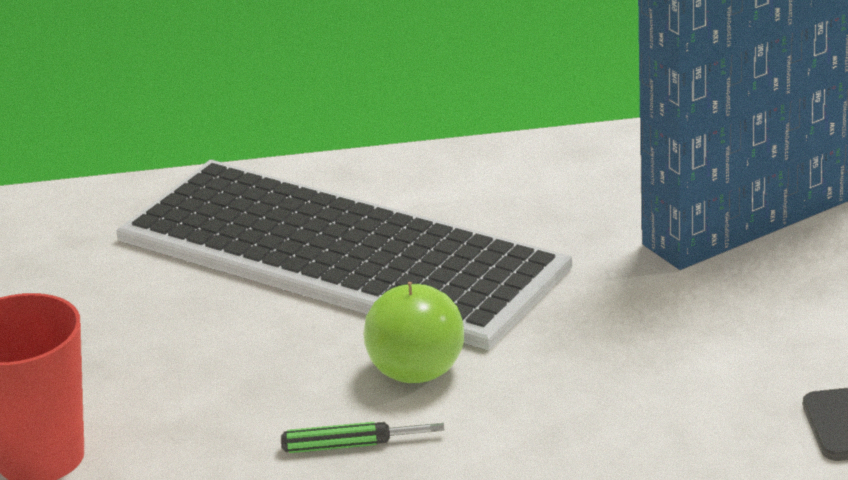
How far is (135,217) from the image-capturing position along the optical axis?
179.9 cm

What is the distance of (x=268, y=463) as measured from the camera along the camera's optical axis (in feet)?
4.992

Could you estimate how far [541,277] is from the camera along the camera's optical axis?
168.0 centimetres

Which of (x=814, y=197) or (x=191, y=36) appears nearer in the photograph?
(x=814, y=197)

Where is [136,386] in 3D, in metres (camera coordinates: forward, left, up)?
(1.613, 0.215, -0.109)

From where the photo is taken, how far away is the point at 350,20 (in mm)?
4099

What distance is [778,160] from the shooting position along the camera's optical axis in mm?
1708

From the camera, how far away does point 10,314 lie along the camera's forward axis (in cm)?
152.6

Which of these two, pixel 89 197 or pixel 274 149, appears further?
pixel 274 149

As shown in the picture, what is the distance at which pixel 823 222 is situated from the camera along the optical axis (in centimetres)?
174.9

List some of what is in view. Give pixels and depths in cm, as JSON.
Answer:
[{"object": "keyboard", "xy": [342, 247], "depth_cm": 173.1}]

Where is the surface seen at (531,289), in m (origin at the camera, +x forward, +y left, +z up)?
(1.666, -0.083, -0.038)

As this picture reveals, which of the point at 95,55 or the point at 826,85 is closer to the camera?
the point at 826,85

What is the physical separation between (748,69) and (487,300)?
266mm

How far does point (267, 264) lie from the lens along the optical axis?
1.722 m

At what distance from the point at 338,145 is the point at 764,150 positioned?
2031mm

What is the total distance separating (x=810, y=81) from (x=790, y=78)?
22mm

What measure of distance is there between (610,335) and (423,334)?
6.35 inches
